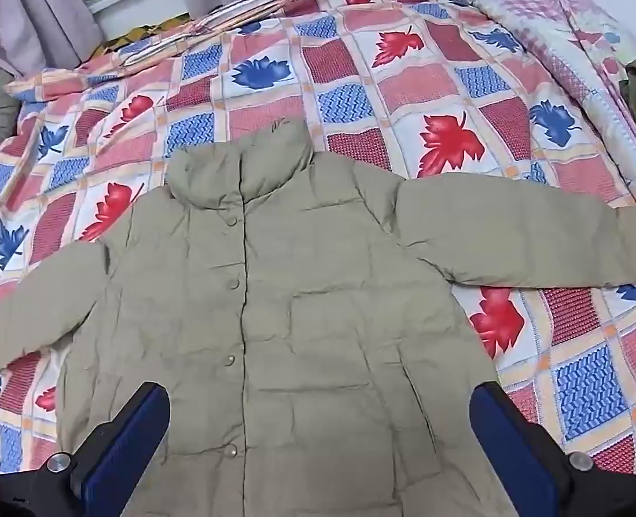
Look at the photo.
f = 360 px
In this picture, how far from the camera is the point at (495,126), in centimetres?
That's 51.8 centimetres.
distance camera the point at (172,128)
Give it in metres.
0.631 metres, roughly.
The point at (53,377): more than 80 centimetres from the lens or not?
No
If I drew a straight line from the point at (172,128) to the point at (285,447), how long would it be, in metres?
I'd say 0.599 metres.
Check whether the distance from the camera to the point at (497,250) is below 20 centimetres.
No
